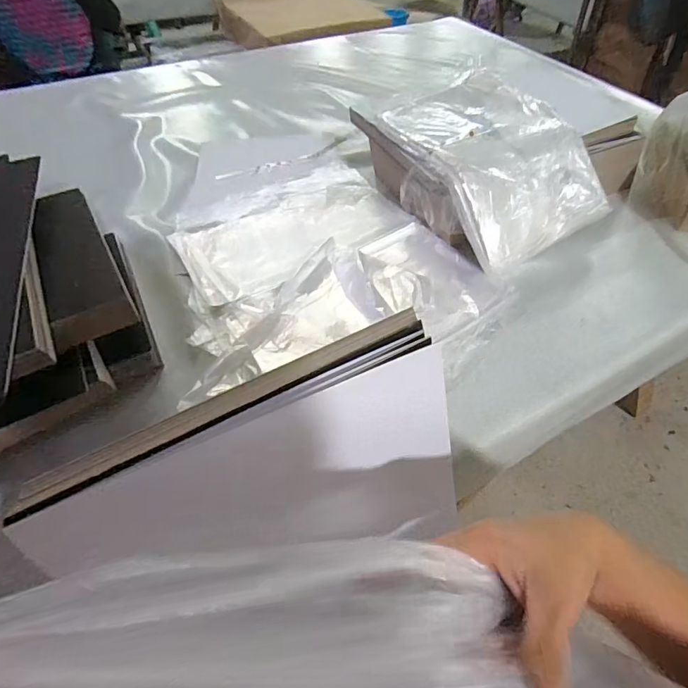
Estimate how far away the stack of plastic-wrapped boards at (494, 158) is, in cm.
65.9
